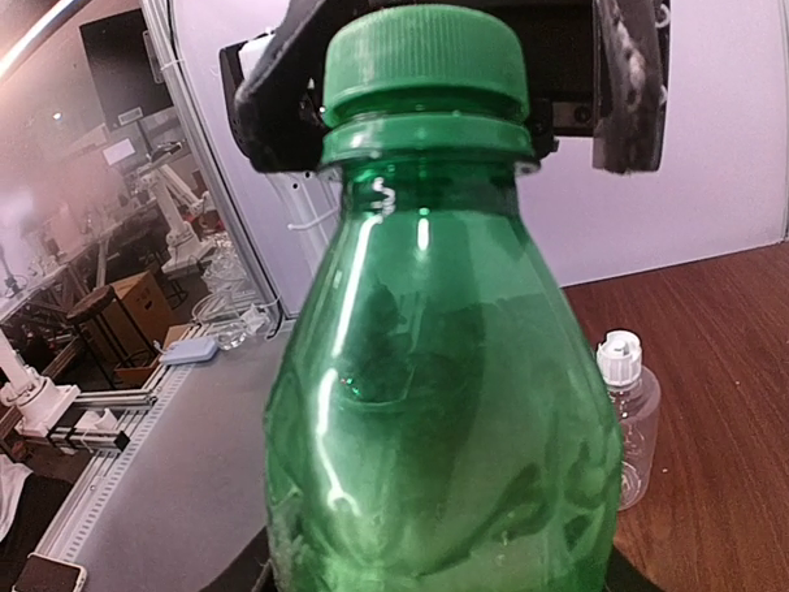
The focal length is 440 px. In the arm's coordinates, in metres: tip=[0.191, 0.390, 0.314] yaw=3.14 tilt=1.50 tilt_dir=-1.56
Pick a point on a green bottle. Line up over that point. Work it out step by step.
Green bottle: pixel (443, 433)
Where the gripper would land: (429, 521)
Gap right in the image: about 0.013 m
Gap up in the image: about -0.018 m, ignoring height (the point only appears above the landing spot because of the viewpoint)
Image right, in the arm's axes = (cos(yaw), sin(yaw)) = (cos(3.14), sin(3.14)) = (-1.000, 0.002)
Image up, in the arm's axes = (-sin(yaw), cos(yaw)) = (-0.002, -1.000)
Move = gap right * image right + gap up * image up = 0.013 * (-1.000, 0.002) + (-0.018) * (-0.002, -1.000) = (-0.013, 0.018) m
Goal = tip + move = (0.191, 0.390) + (-0.013, 0.018) = (0.178, 0.408) m
Distance to move = sqrt((-0.013)^2 + 0.018^2) = 0.022 m
Lined up before moving (within 0.02 m)? 0.022 >= 0.02, so no
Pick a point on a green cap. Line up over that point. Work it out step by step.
Green cap: pixel (423, 78)
Where the gripper would land: (429, 521)
Gap right in the image: about 0.021 m
Gap up in the image: about 0.008 m
Image right, in the arm's axes = (cos(yaw), sin(yaw)) = (cos(3.14), sin(3.14)) = (-1.000, 0.002)
Image up, in the arm's axes = (-sin(yaw), cos(yaw)) = (-0.002, -1.000)
Move = gap right * image right + gap up * image up = 0.021 * (-1.000, 0.002) + 0.008 * (-0.002, -1.000) = (-0.021, -0.008) m
Goal = tip + move = (0.191, 0.390) + (-0.021, -0.008) = (0.170, 0.382) m
Distance to move = sqrt((-0.021)^2 + (-0.008)^2) = 0.022 m
Lined up before moving (within 0.02 m)? 0.022 >= 0.02, so no
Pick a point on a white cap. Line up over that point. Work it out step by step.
White cap: pixel (619, 353)
Where the gripper would land: (429, 521)
Gap right in the image: about 0.109 m
Gap up in the image: about 0.171 m
Image right, in the arm's axes = (cos(yaw), sin(yaw)) = (cos(3.14), sin(3.14)) = (-1.000, 0.002)
Image up, in the arm's axes = (-sin(yaw), cos(yaw)) = (-0.002, -1.000)
Move = gap right * image right + gap up * image up = 0.109 * (-1.000, 0.002) + 0.171 * (-0.002, -1.000) = (-0.109, -0.171) m
Goal = tip + move = (0.191, 0.390) + (-0.109, -0.171) = (0.082, 0.219) m
Distance to move = sqrt((-0.109)^2 + (-0.171)^2) = 0.203 m
Lined up before moving (within 0.02 m)? 0.203 >= 0.02, so no
